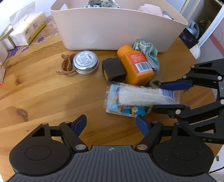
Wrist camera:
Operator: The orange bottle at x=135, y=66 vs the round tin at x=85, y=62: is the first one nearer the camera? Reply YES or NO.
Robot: YES
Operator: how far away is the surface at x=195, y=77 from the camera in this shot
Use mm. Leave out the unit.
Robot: 122
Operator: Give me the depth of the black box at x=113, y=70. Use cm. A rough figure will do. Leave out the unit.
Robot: 18
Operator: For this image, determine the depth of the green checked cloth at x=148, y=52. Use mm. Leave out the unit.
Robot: 164
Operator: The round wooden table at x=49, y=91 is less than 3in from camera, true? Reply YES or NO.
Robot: NO
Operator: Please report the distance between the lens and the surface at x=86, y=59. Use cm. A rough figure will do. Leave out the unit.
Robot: 20
